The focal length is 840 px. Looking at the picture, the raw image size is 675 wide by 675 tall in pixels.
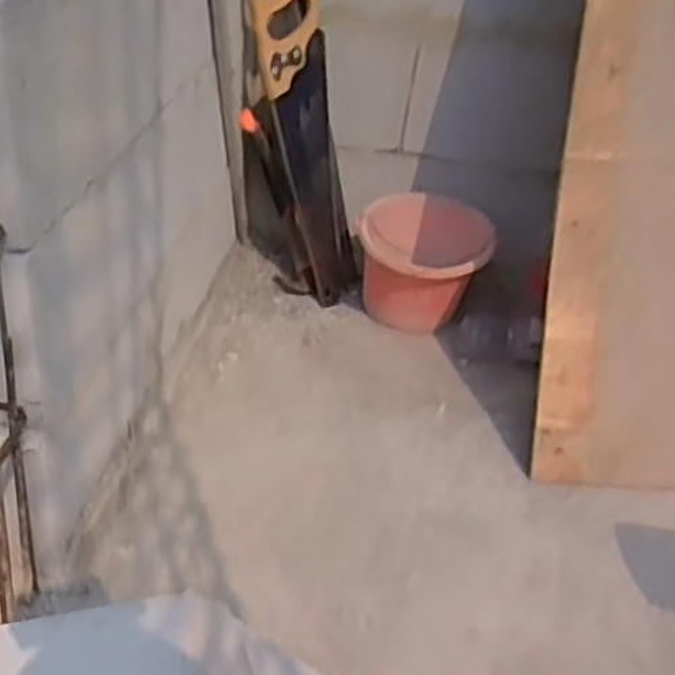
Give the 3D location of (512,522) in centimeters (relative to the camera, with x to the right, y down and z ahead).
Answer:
(22.1, 24.5, 113.0)

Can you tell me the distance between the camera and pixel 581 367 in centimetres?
123.1

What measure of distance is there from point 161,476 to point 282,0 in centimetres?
82.9

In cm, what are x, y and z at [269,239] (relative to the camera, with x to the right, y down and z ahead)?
(-13.9, -18.2, 167.4)

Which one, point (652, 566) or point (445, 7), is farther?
point (445, 7)

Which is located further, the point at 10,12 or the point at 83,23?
the point at 83,23

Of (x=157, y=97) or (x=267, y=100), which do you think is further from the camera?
(x=267, y=100)

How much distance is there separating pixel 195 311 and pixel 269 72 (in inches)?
15.57

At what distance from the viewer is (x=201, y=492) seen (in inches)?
43.25

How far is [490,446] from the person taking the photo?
1279mm

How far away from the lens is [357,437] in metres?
1.25

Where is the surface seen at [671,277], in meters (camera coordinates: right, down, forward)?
(0.425, -0.066, 1.245)

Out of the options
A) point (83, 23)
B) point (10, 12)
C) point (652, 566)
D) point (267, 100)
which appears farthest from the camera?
point (267, 100)

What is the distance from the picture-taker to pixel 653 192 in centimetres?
123.2

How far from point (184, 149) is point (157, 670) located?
80.3cm

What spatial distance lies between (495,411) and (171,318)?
0.52m

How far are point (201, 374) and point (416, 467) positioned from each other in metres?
0.36

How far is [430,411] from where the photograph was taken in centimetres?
133.1

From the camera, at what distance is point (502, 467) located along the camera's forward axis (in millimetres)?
1235

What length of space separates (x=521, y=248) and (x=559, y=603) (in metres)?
0.77

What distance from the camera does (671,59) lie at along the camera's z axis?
48.39 inches

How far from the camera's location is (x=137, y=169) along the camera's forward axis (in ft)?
3.32

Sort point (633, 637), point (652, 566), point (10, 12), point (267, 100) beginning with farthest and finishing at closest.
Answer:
point (267, 100) > point (652, 566) > point (633, 637) > point (10, 12)
